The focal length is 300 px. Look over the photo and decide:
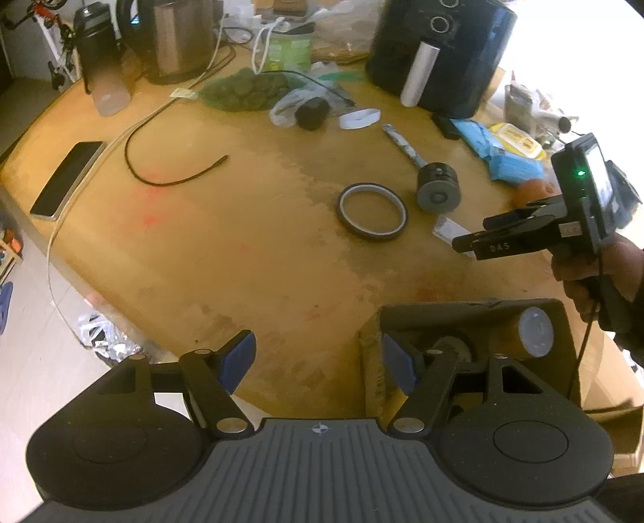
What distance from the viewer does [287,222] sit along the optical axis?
13.41 inches

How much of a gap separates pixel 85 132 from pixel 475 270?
68.1 centimetres

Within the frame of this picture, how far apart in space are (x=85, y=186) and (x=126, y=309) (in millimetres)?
222

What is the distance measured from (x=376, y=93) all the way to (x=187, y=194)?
416 millimetres

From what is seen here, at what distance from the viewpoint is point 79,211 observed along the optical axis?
1.013ft

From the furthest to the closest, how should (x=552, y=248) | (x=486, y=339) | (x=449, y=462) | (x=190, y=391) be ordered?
(x=486, y=339) → (x=552, y=248) → (x=190, y=391) → (x=449, y=462)

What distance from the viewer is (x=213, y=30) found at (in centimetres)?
45.3

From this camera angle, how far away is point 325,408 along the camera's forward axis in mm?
253

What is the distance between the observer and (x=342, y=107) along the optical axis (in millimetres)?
456

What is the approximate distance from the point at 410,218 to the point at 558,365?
0.260 meters

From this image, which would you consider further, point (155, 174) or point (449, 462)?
point (155, 174)

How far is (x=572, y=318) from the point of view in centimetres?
33.8

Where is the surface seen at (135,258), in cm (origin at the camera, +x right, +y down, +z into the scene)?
(-20.8, -1.2, 29.3)

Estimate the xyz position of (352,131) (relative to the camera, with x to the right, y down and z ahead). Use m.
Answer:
(0.052, -0.216, 0.438)

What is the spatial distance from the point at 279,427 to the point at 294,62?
1.932 feet

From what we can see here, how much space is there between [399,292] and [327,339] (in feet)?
0.316

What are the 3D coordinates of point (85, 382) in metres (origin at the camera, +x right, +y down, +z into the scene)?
(-0.864, 0.421, 0.798)

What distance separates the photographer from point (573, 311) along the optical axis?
1.131 feet

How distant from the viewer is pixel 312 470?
48 mm

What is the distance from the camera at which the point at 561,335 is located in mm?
246

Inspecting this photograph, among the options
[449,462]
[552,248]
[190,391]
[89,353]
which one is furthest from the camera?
[89,353]

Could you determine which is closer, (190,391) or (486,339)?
(190,391)
